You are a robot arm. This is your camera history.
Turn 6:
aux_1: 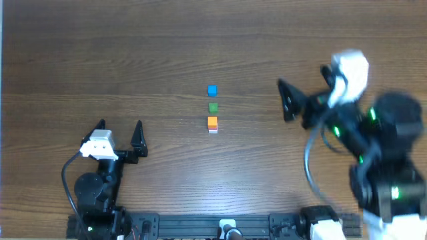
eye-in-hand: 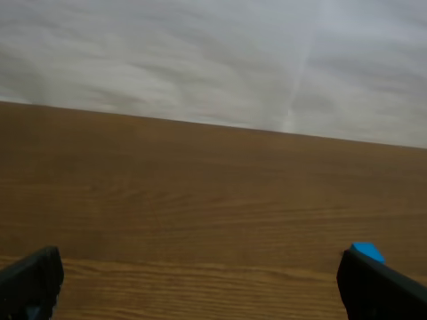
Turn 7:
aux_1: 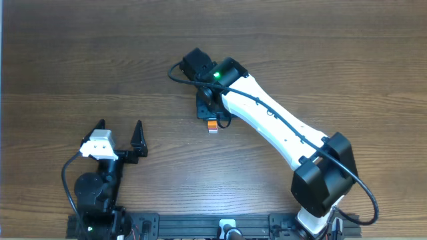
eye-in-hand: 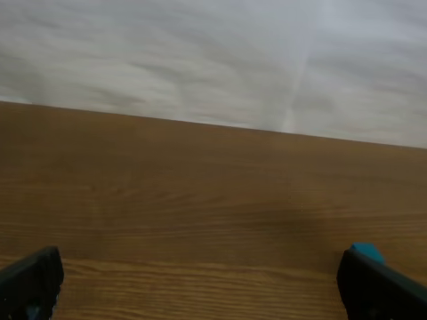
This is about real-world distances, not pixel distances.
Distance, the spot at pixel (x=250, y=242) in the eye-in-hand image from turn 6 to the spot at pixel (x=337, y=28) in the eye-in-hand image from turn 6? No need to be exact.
approx 0.46 m

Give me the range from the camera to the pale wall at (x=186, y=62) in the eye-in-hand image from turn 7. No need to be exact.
Close to 0.57 m.

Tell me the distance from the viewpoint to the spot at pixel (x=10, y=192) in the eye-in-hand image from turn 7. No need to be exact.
Close to 0.35 m.

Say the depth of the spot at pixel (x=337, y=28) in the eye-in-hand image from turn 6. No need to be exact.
Estimated at 0.57 m.

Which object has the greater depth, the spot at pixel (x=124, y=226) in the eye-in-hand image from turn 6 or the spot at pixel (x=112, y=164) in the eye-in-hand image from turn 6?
I think the spot at pixel (x=112, y=164) in the eye-in-hand image from turn 6.

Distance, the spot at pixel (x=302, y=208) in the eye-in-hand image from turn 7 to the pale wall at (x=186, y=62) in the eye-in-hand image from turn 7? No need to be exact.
0.35 m

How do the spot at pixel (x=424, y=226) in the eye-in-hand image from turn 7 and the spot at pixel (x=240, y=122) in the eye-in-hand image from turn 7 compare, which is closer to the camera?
That would be the spot at pixel (x=424, y=226) in the eye-in-hand image from turn 7.

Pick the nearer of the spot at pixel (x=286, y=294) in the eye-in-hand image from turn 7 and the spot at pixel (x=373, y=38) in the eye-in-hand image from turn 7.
The spot at pixel (x=286, y=294) in the eye-in-hand image from turn 7 is nearer.

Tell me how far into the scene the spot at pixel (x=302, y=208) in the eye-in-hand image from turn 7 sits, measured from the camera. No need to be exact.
Depth: 0.43 m.

